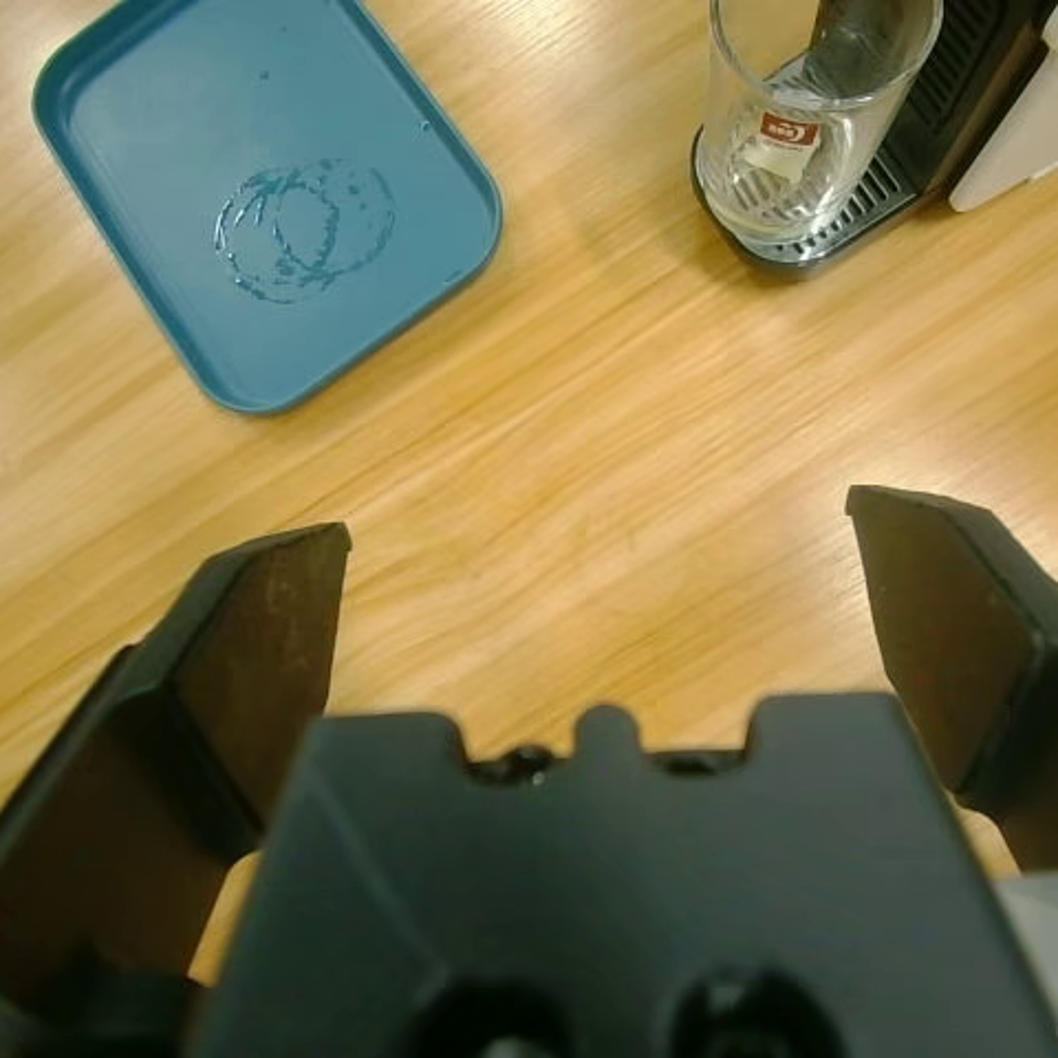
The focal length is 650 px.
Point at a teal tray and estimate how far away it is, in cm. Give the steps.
Position in the image: (146, 133)
Edges: (122, 264), (407, 64)
Size in the image = √((407 − 122)² + (264 − 64)²) = 348 px
Real size ≈ 17.1 cm
Distance = focal length × real size / size in the image = 650 × 17.1 / 348 = 31.9 cm
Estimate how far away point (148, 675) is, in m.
0.07
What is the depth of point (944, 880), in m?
0.04
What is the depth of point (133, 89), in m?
0.33
